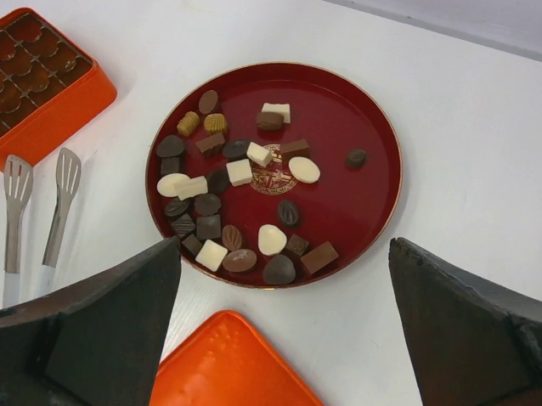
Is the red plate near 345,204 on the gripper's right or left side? right
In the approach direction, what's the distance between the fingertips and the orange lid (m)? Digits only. 0.022
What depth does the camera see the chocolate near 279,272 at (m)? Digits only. 0.383
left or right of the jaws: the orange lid left
